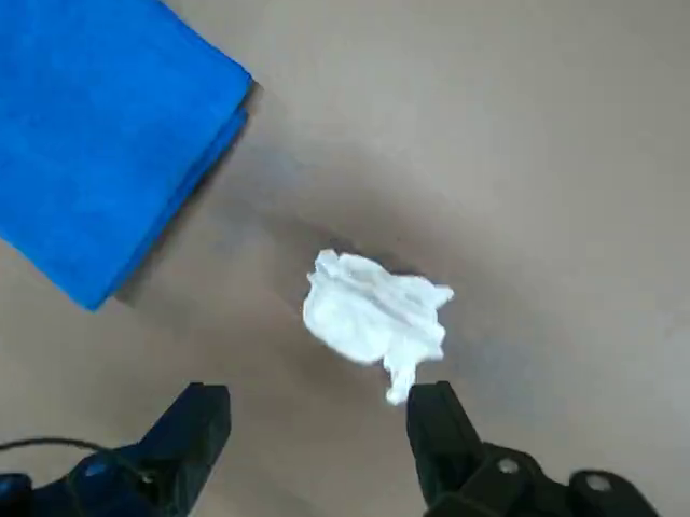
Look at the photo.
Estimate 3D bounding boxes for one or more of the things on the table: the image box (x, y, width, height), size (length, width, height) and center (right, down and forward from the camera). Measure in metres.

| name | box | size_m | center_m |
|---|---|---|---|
| crumpled white tissue | [303, 250, 151, 155] | [0.096, 0.088, 0.020] | [0.016, 0.047, 0.278] |

